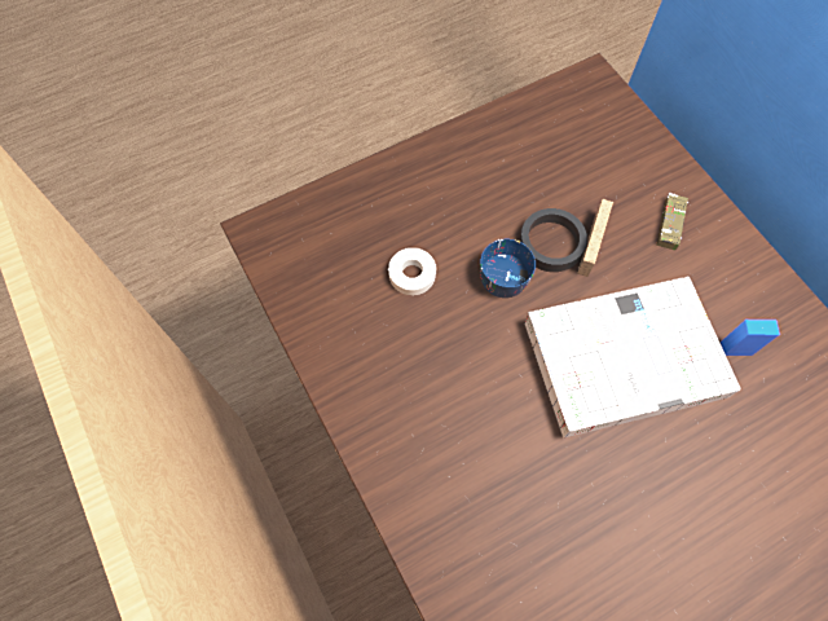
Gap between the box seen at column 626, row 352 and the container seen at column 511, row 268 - 4.0 centimetres
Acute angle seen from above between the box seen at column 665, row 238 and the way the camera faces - 18 deg
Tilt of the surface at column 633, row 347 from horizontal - 0 deg
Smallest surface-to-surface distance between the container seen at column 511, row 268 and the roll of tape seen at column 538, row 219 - 0.7 centimetres
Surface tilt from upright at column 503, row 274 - 90 deg
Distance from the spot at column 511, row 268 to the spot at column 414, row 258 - 14.5 centimetres
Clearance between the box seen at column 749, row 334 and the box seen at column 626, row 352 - 1.8 centimetres
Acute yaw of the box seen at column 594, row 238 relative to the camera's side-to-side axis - 69 deg
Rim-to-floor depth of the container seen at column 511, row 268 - 3.9 centimetres
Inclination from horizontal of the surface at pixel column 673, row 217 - 0 deg
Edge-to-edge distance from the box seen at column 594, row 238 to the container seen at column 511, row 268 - 7.0 centimetres
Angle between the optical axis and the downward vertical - 24 deg
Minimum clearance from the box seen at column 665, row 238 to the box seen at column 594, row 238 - 8.3 centimetres
